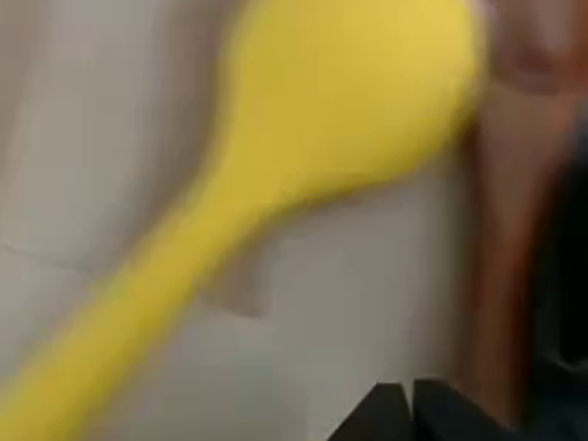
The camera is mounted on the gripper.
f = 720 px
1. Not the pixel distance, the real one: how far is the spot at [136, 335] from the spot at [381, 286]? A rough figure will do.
Roughly 5 centimetres.
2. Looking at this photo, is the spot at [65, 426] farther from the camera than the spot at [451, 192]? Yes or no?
No.
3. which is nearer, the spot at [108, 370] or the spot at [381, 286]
The spot at [108, 370].
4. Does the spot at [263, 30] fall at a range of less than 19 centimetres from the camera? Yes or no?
Yes.
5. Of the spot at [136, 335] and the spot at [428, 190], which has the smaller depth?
The spot at [136, 335].
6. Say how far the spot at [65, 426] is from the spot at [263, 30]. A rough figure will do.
Roughly 7 centimetres.
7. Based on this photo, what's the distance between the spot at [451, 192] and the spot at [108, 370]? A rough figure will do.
Roughly 8 centimetres.
